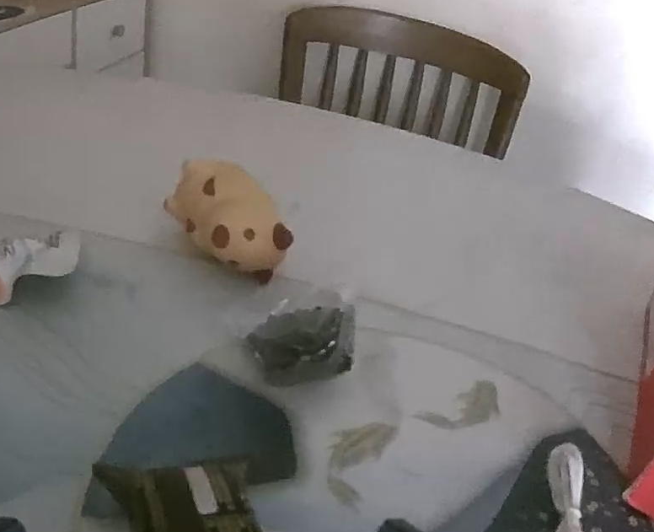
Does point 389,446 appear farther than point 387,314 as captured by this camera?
No

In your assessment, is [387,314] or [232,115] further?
[232,115]

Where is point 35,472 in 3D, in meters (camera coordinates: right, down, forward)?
(-0.107, 0.075, 0.205)

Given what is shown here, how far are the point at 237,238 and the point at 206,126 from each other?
24.1cm

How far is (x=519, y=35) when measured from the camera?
1.12 metres

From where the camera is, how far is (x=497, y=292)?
384 millimetres

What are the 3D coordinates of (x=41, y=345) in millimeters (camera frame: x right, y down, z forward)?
(-130, 34, 264)

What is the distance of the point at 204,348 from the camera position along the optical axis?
0.932 ft

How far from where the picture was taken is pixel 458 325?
1.128 ft

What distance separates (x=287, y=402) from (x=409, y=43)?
39.68 inches

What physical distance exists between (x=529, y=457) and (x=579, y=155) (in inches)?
42.86

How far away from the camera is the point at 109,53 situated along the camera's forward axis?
3.518ft

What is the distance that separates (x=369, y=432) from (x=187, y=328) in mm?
101

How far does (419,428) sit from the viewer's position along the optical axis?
0.27 meters

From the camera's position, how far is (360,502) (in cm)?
22.8

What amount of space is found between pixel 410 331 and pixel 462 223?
0.16m

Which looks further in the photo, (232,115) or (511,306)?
(232,115)

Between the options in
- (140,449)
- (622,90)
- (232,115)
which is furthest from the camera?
(622,90)

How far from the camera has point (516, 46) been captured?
113.7 cm

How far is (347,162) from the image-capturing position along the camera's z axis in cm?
50.8

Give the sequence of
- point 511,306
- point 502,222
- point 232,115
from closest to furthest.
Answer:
point 511,306
point 502,222
point 232,115

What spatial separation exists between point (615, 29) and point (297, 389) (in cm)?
112.1

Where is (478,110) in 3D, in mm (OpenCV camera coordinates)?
(297, -304, 1169)
